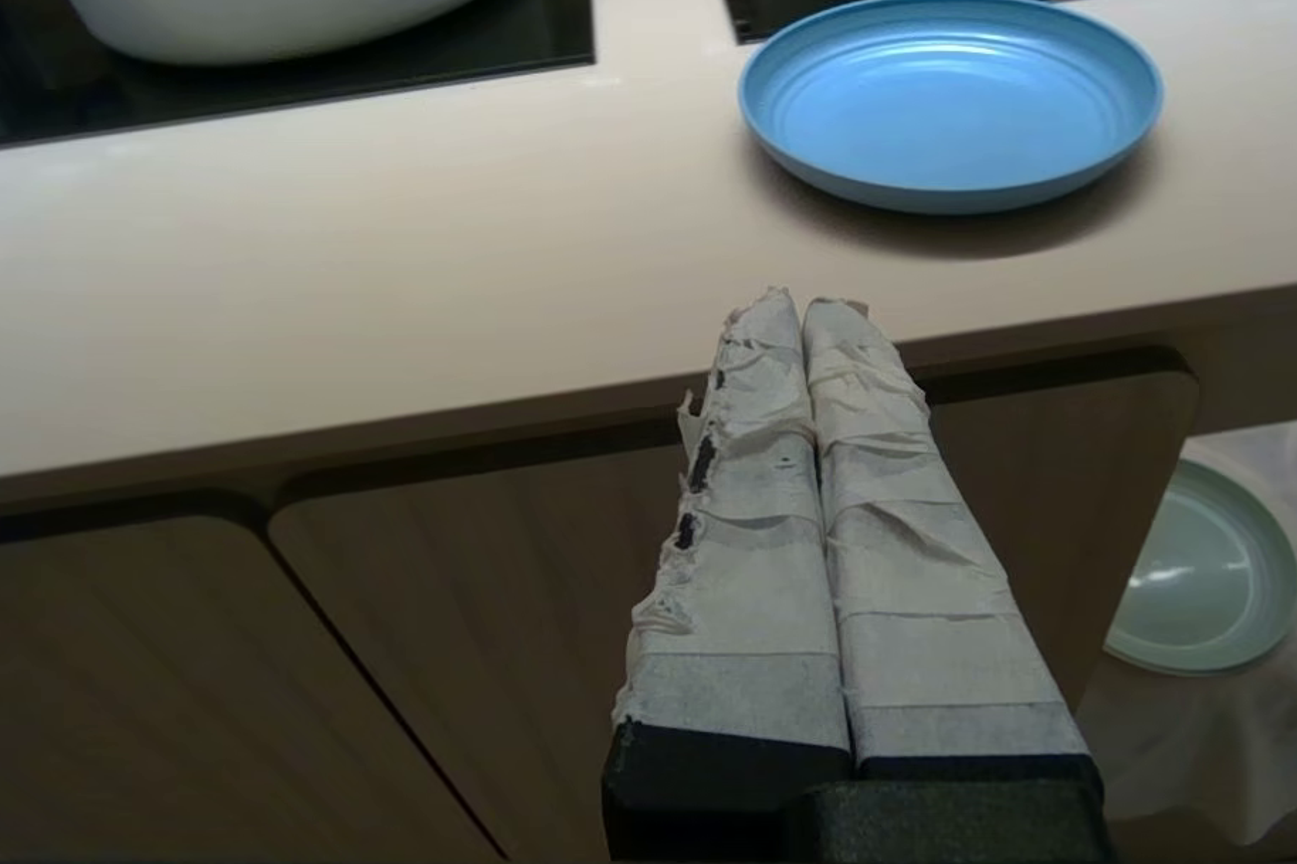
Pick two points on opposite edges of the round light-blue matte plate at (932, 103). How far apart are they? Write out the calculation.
Physical size ≈ 19.2 cm
Endpoints: (741, 103), (1161, 103)
Size in pixels = 1161 - 741 = 420 px
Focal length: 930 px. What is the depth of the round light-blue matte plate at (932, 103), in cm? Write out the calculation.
Distance from the camera = focal length × physical size / size in pixels = 930 × 19.2 / 420 = 42.5 cm
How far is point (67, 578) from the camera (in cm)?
39.2
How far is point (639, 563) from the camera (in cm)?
42.3
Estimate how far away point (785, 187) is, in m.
0.434
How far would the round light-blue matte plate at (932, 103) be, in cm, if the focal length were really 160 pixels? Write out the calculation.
Distance from the camera = focal length × physical size / size in pixels = 160 × 19.2 / 420 = 7.3 cm
